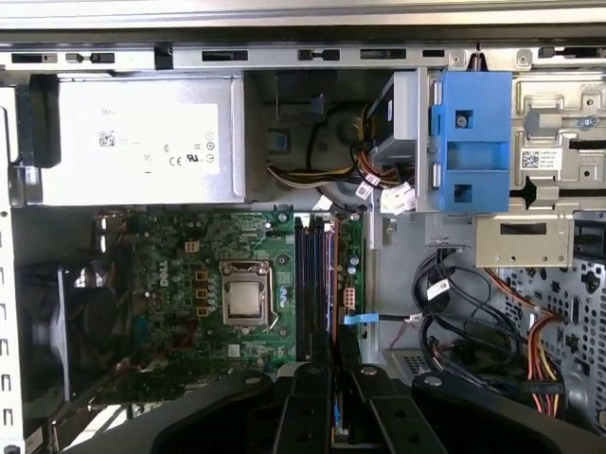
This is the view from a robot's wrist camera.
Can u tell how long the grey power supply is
roughly 107 mm
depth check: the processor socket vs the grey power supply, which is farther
the processor socket
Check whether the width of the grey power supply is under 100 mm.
yep
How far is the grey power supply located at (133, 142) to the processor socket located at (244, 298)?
roughly 198 mm
